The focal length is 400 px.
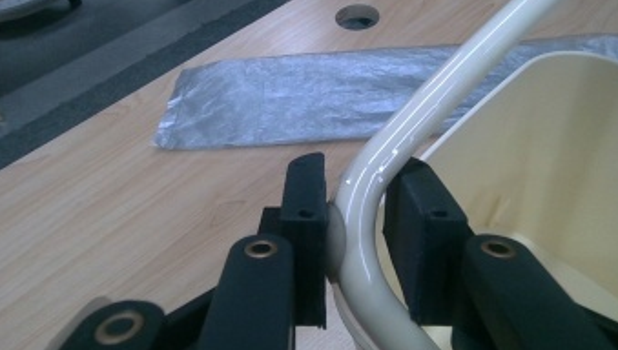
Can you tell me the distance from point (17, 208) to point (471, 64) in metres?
0.37

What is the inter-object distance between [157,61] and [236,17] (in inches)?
13.00

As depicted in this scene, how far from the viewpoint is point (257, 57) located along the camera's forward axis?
0.41m

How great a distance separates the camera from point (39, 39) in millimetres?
1510

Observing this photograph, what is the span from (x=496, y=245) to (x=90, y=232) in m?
0.32

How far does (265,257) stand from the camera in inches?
2.67

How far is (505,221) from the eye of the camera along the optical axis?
0.25 meters

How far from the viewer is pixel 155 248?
29.5cm

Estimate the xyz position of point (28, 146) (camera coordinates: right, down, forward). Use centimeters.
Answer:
(-84.0, -8.5, 118.9)

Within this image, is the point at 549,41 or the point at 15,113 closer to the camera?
the point at 549,41

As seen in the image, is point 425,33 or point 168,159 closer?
point 168,159

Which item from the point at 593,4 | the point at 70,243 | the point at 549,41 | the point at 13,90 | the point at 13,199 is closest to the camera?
the point at 70,243

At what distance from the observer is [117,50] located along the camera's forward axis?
142.3cm

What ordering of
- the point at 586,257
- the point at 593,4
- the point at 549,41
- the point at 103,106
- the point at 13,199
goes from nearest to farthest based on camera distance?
the point at 586,257, the point at 13,199, the point at 549,41, the point at 593,4, the point at 103,106

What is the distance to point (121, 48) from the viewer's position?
1425 mm

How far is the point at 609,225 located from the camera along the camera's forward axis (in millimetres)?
219

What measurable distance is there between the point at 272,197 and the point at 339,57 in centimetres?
16.4

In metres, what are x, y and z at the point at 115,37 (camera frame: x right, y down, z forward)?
(-0.720, -0.513, 1.467)

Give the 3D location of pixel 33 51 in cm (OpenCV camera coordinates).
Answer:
(-102.5, -45.8, 146.8)

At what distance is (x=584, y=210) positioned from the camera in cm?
22.5

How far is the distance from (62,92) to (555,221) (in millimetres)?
1485

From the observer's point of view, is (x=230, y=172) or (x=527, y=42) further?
(x=527, y=42)

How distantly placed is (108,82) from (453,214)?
1462 millimetres
